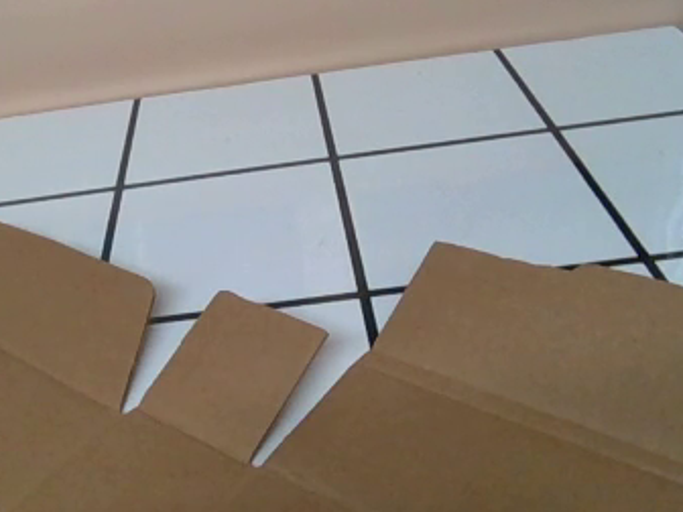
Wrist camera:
- Depth estimate for point (x=242, y=254), please. Use a full sentence.
- The distance between the camera and point (x=242, y=254) comes out to 0.31 m.
- Work out how much farther point (x=503, y=187) lies from the camera than point (x=340, y=372) does. Use a full sentence.
- The offset in depth of point (x=503, y=187) relative to point (x=340, y=372) is 0.08 m.
- Between point (x=381, y=171) and point (x=468, y=285), which is further from where the shot was taken? Use a full sentence.
- Out of point (x=468, y=285) and point (x=381, y=171), the one further from the camera is point (x=381, y=171).
- Guess how far point (x=106, y=456) is from the lens. Tell me briefly.
- The range from the camera to point (x=106, y=456) is 0.23 m.
- Q: distance between point (x=381, y=171) and point (x=468, y=285)? Use a full sentence.
- Taking depth into account, point (x=381, y=171) and point (x=468, y=285) are 0.09 m apart.
